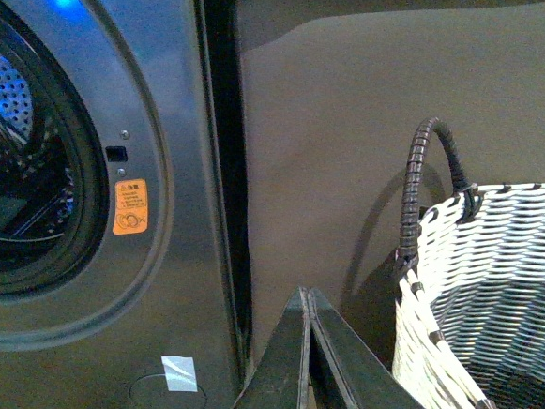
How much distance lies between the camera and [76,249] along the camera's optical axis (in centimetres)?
40.2

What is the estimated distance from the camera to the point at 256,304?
1.508 feet

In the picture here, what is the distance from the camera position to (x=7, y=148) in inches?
31.13

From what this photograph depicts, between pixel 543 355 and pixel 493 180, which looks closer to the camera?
pixel 543 355

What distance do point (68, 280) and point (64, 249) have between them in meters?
0.043

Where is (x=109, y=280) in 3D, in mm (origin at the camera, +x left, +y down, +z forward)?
(186, 87, 418)

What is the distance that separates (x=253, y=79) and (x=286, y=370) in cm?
29.5

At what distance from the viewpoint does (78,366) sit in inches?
2.96

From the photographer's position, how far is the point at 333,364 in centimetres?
7.0

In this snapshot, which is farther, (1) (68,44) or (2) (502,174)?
(2) (502,174)

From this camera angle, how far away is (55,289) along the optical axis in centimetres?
43.0

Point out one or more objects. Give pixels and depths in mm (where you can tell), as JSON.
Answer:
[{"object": "grey-brown panel", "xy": [358, 124], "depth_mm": 338}, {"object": "woven white-and-grey basket", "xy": [490, 292]}]

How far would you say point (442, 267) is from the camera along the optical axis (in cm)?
36.8

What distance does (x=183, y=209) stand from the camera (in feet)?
1.207

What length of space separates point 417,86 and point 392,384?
1.007 ft

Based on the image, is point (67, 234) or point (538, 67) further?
point (67, 234)

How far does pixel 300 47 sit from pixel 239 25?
2.09 inches

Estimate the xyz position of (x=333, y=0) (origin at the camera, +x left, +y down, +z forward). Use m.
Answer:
(-0.048, -0.159, 0.294)
